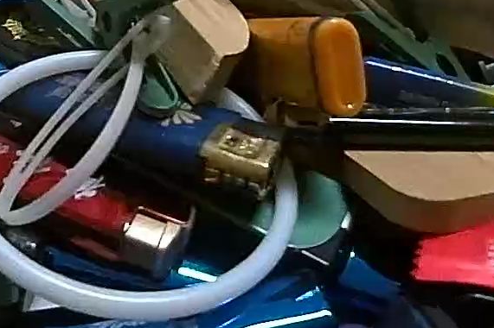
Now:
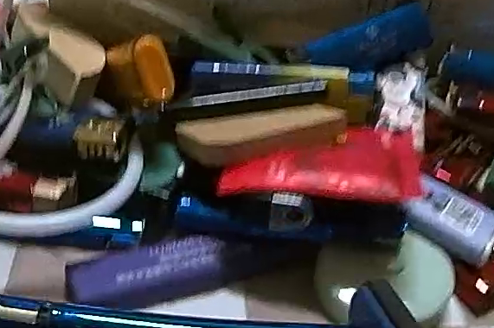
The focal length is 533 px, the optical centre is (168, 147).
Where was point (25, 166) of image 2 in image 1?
[117, 185]
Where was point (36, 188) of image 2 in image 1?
[132, 226]
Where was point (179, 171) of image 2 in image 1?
[345, 221]
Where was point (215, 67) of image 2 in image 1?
[395, 70]
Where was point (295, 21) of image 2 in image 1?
[485, 21]
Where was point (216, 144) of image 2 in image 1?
[421, 205]
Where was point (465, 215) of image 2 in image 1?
out of view
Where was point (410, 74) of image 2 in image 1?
out of view
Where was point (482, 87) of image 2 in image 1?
out of view
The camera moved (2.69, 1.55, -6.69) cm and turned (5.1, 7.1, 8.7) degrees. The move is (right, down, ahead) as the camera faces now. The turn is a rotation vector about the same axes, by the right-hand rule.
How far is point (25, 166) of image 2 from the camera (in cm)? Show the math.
Match in image 1: (117, 185)
Lens distortion: small
With the camera's turn undone = (117, 185) rotated by (-5.1, -7.1, -8.7) degrees = (59, 247)
Disparity in y = 247 − 166 = 81 px
Pixels from centre = 247 − 147 = 100 px
Depth = (focal length × move down − pixels from centre × move ahead) / disparity = (533 × 1.55 − 100 × (-6.69)) / 81 = (826.15 − (-669)) / 81 = 1495.15 / 81 = 18.5 cm
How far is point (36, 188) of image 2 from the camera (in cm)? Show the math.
Match in image 1: (132, 226)
Lens distortion: small
With the camera's turn undone = (132, 226) rotated by (-5.1, -7.1, -8.7) degrees = (80, 287)
Disparity in y = 287 − 188 = 99 px
Pixels from centre = 287 − 147 = 140 px
Depth = (focal length × move down − pixels from centre × move ahead) / disparity = (533 × 1.55 − 140 × (-6.69)) / 99 = (826.15 − (-936.6)) / 99 = 1762.75 / 99 = 17.8 cm
